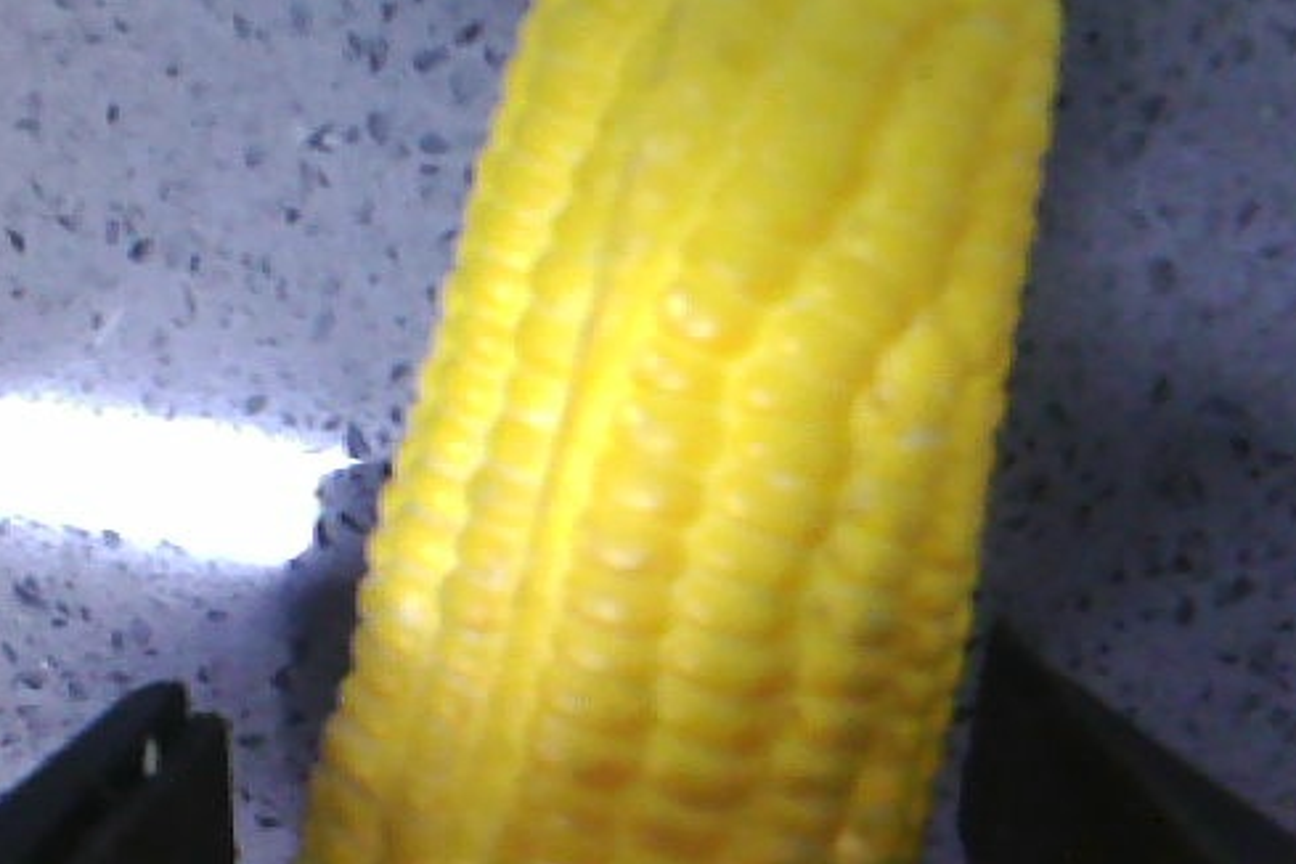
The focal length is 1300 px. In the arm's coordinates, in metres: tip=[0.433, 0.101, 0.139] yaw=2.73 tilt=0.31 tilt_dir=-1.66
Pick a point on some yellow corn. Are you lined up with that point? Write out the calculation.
Yellow corn: pixel (616, 807)
Spot straight below the gripper: (597, 770)
Error right in the picture ≈ 0.003 m
Error up in the picture ≈ 0.006 m, after correcting for the viewing angle (in raw pixels, the point is below the landing spot)
Picture right, in the arm's axes = (cos(yaw), sin(yaw)) = (cos(2.73), sin(2.73)) = (-0.916, 0.400)
Picture up, in the arm's axes = (-sin(yaw), cos(yaw)) = (-0.400, -0.916)
Move = error right · picture right + error up · picture up = 0.003 · (-0.916, 0.400) + 0.006 · (-0.400, -0.916) = (-0.005, -0.004) m
Goal = tip + move = (0.433, 0.101) + (-0.005, -0.004) = (0.428, 0.097) m
Distance to move = √((-0.005)² + (-0.004)²) = 0.006 m
Lined up (within 0.02 m)? 0.006 < 0.02, so yes
